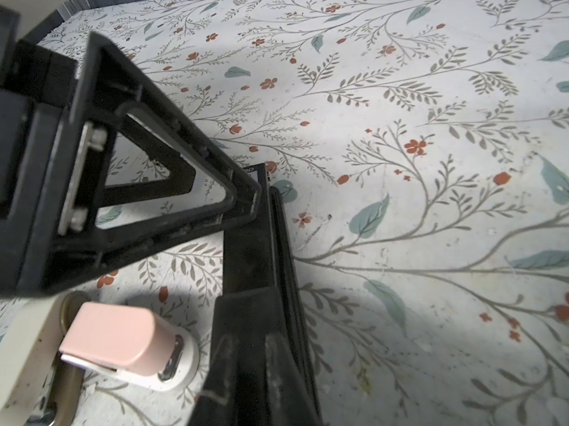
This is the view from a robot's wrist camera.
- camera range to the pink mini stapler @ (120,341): 13.6 centimeters
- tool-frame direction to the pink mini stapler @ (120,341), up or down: down
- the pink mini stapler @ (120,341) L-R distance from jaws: left 5.5 centimeters
